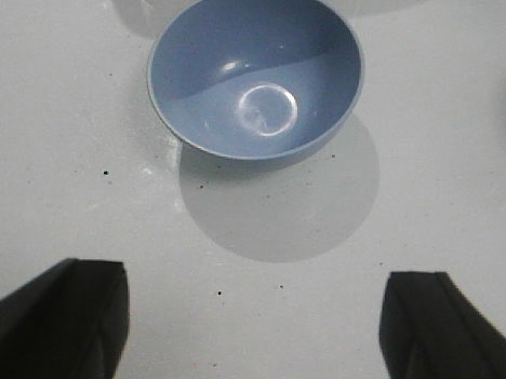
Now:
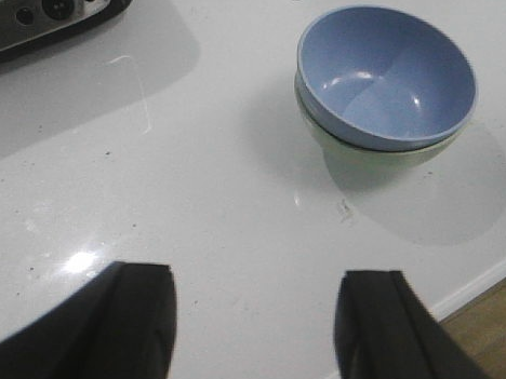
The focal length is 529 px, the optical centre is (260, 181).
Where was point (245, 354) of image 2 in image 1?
hidden
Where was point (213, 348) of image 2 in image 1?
hidden
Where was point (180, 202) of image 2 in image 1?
[385, 147]
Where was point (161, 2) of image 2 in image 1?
out of view
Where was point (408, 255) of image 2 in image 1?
out of view
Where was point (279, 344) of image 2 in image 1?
hidden
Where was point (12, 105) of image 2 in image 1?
out of view
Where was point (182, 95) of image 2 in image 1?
[417, 22]
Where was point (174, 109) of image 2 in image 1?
[404, 37]
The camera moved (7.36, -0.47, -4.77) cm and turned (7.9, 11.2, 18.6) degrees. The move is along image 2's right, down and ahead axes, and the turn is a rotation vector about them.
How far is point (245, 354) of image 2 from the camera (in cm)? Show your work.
Match in image 1: hidden, so can't triangulate
Estimated depth ≈ 34.9 cm
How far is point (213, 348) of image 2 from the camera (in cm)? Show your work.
Match in image 1: hidden, so can't triangulate
Estimated depth ≈ 35.2 cm
